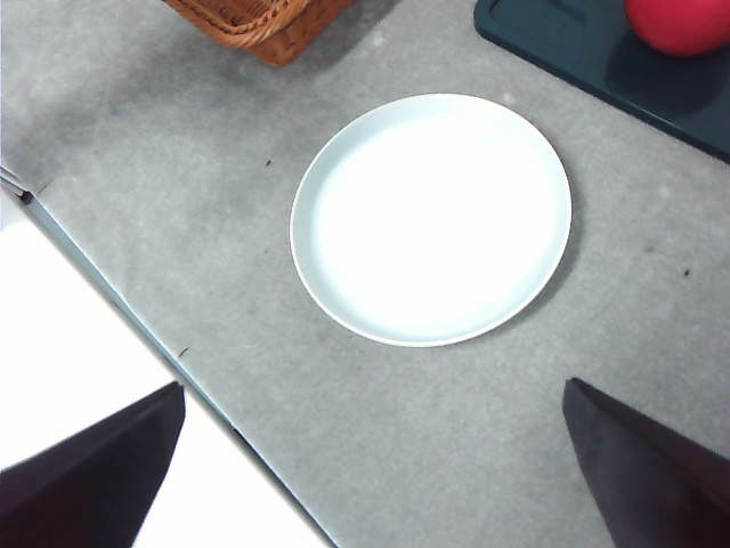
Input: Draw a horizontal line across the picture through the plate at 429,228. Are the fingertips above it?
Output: no
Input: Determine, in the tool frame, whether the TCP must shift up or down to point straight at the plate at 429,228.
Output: down
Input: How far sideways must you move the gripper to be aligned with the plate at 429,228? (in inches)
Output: right by 1.5 in
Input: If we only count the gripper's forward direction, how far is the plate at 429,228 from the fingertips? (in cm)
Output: roughly 23.4 cm
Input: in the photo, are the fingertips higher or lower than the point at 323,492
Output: higher
